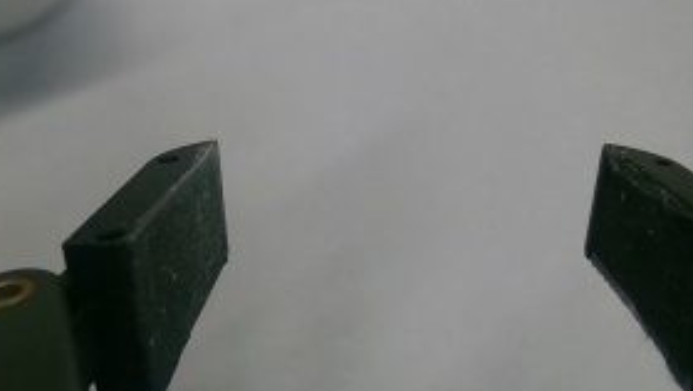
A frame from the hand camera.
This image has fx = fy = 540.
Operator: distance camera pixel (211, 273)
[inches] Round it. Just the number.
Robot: 4
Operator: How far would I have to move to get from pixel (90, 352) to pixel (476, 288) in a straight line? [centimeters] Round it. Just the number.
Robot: 12
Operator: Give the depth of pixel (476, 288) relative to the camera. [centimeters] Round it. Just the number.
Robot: 17
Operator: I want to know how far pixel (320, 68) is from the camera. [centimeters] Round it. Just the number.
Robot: 20
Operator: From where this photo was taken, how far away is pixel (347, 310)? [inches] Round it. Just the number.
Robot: 6
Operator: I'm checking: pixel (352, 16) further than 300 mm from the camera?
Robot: no
